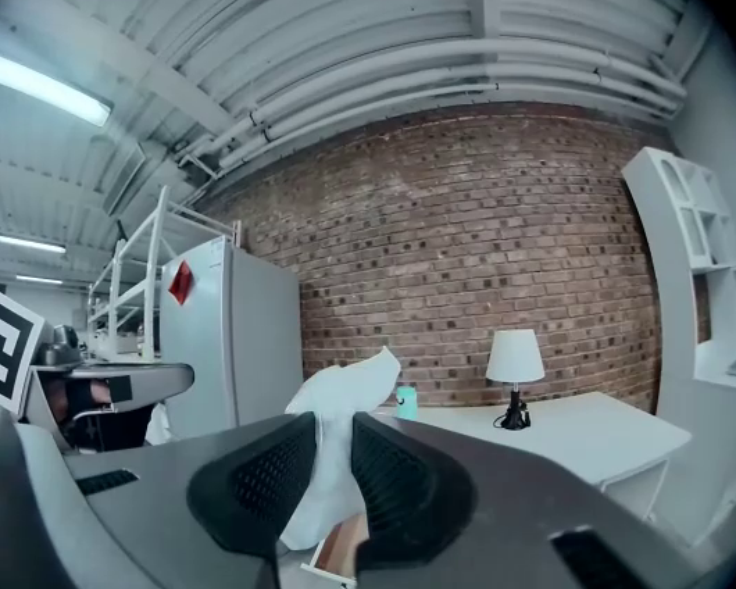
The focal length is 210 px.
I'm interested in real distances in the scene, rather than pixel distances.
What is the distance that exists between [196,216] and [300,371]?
44.05 inches

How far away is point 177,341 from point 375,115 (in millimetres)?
1747

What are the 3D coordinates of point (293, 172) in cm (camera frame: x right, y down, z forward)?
(-51.0, -88.3, 134.5)

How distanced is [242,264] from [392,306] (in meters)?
0.71

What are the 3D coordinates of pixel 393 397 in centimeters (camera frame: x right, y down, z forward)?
(13.7, 51.4, 98.4)

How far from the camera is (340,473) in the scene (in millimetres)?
91

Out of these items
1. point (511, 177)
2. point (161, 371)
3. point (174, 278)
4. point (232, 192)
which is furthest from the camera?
point (232, 192)

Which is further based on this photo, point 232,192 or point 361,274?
point 232,192

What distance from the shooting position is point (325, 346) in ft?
3.65

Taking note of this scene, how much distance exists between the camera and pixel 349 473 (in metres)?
0.09

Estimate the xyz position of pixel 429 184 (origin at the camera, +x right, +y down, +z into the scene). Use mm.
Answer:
(349, -608, 1096)

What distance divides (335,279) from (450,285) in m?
0.60

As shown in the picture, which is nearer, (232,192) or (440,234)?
(440,234)

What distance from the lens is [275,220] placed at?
1.32m

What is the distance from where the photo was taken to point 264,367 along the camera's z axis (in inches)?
30.28

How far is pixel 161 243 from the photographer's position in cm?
79.3

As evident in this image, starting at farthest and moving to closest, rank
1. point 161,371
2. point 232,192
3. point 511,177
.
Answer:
point 232,192
point 511,177
point 161,371

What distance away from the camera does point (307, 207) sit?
1.27m

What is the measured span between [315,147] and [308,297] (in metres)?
1.09

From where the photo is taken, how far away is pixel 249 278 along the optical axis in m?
0.75

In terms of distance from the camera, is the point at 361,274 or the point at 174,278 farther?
the point at 361,274

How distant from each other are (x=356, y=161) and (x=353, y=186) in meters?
0.19

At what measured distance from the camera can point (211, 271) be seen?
623mm
